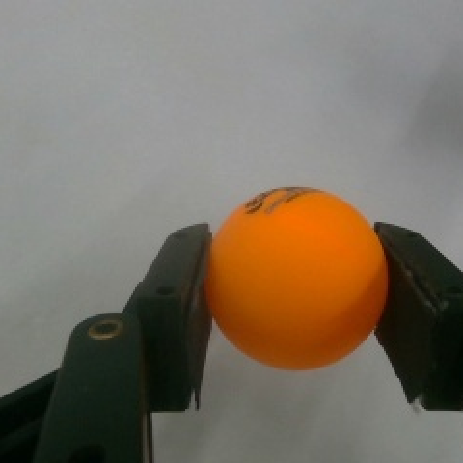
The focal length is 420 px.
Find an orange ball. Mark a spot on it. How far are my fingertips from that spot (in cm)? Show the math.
Where the fingertips would meet: pixel (286, 259), depth ≈ 11.4 cm
Orange ball: pixel (298, 263), depth ≈ 7.1 cm
Forward = object depth - fingertip depth = 7.1 - 11.4 = -4.3 cm
Right of the fingertips ≈ -0.2 cm
Down from the fingertips ≈ -0.2 cm
Straight-line distance = √(forward² + right² + down²) = √((-4.3)² + (-0.2)² + (-0.2)²) = 4.3 cm
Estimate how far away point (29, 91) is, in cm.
17.8
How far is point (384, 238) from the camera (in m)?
0.085
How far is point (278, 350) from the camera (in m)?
0.074
